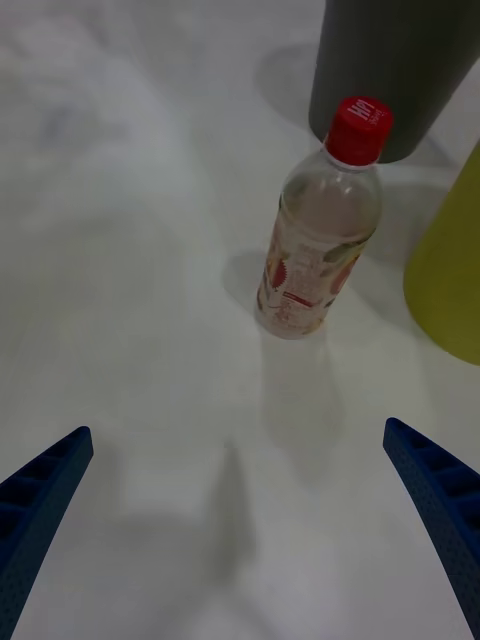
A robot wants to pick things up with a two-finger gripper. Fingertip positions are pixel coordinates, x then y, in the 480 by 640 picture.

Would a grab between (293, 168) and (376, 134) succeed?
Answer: Yes

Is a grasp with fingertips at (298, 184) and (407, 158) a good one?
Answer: Yes

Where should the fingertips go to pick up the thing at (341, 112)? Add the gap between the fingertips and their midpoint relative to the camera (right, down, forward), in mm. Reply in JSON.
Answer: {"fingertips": [[288, 170], [408, 165]], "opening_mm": 76, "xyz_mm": [66, -90, 227]}

